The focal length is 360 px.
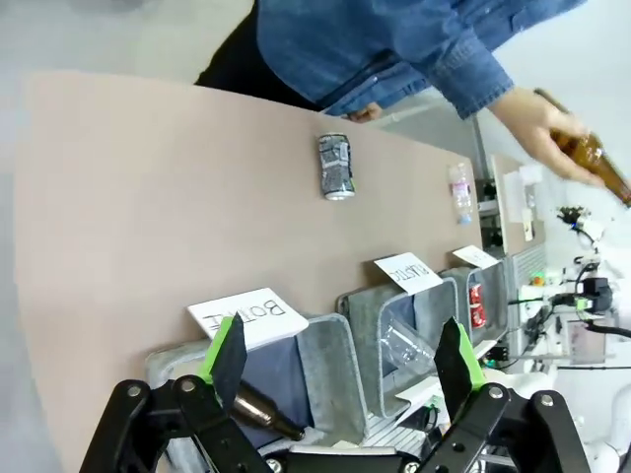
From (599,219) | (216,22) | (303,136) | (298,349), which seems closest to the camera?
(298,349)

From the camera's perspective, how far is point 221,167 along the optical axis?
0.51 metres

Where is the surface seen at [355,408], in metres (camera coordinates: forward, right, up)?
(0.515, 0.061, -0.259)

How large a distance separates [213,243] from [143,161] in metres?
0.15

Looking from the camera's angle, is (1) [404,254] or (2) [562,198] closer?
(1) [404,254]

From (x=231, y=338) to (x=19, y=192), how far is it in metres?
0.38

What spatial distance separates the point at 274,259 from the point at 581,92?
11.932 feet

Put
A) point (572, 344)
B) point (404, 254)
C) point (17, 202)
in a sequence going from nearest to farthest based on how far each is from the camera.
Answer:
point (17, 202), point (404, 254), point (572, 344)

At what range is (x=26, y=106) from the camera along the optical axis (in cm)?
31.6

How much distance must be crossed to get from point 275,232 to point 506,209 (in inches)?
67.24

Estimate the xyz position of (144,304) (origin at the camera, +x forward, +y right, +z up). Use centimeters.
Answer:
(41.3, -21.7, -7.9)

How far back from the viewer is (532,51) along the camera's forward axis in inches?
111.09

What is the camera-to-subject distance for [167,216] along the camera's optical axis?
0.44m

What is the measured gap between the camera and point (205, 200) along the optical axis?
0.48m

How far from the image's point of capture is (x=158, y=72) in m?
1.22

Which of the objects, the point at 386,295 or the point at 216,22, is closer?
the point at 386,295

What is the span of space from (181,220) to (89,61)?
1.09m

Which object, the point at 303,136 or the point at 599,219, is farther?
the point at 599,219

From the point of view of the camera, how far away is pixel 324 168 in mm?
622

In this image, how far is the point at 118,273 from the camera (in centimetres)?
39.5

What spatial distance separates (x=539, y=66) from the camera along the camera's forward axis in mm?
2808

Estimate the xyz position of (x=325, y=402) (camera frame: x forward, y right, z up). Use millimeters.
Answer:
(550, 16, -264)

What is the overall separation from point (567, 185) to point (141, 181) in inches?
143.94
